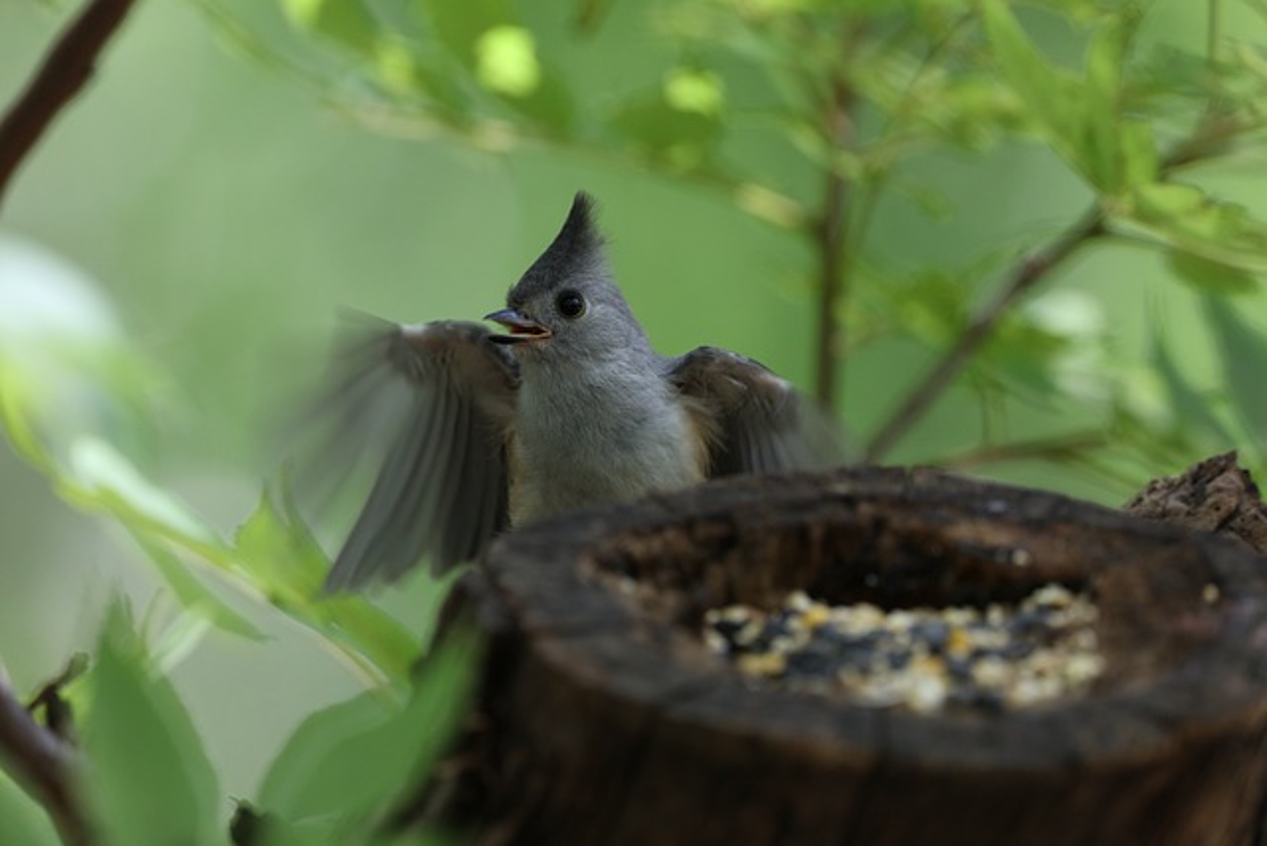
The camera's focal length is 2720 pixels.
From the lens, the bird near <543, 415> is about 784 mm away.
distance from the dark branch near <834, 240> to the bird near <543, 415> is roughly 100 mm
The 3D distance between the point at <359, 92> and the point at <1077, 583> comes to 267 mm.
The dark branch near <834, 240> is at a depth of 798 mm.
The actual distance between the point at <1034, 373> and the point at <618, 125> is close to 143 mm.
